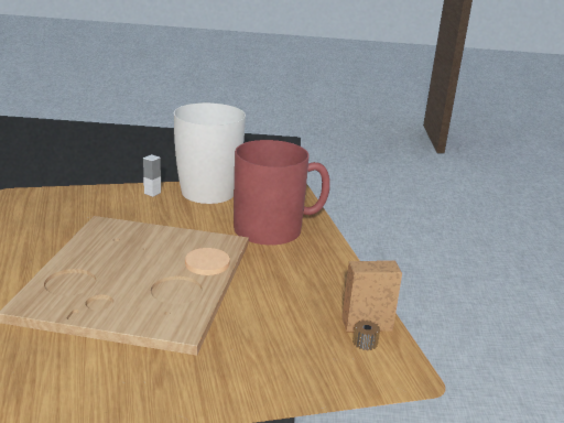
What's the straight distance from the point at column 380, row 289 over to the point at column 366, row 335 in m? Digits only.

0.045

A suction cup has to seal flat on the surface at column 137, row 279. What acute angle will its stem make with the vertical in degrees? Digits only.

0

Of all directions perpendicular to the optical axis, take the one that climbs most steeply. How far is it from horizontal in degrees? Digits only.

64

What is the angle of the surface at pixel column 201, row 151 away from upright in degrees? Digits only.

3

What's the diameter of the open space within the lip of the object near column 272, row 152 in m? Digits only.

0.083

